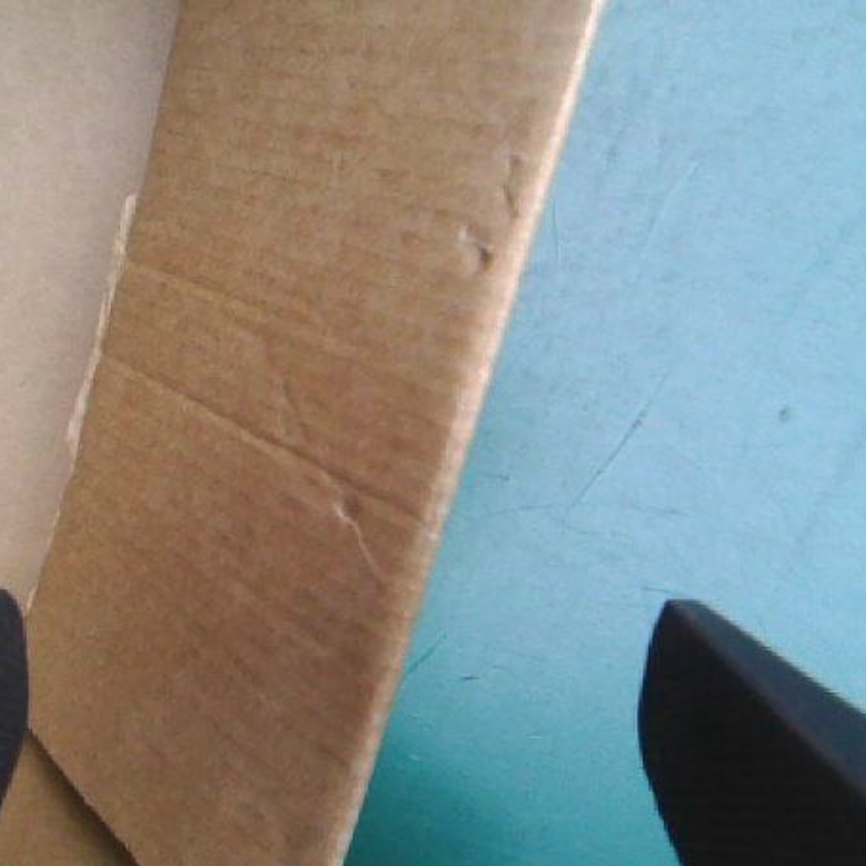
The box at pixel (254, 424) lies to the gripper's left.
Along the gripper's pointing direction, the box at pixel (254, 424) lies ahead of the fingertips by 2.0 inches.
